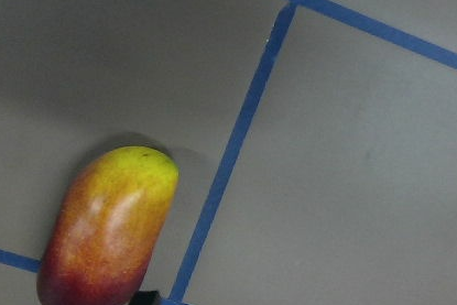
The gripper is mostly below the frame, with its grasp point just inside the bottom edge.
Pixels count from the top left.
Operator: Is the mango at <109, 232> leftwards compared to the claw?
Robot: yes
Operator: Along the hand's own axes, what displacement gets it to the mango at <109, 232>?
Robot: left by 10.8 cm, then down by 2.5 cm, then forward by 13.1 cm
